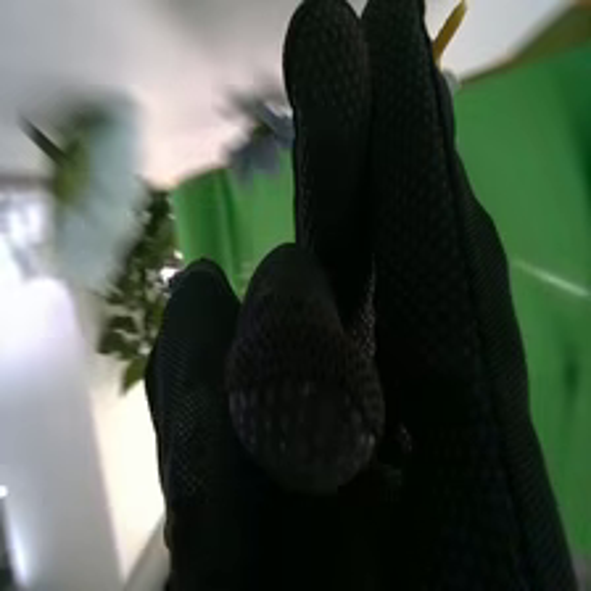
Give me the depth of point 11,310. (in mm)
2187 millimeters
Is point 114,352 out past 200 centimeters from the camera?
yes
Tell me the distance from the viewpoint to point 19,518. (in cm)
239 centimeters
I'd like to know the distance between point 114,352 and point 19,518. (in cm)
106 centimeters
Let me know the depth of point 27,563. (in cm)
243 centimeters
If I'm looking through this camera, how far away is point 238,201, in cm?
125 centimeters
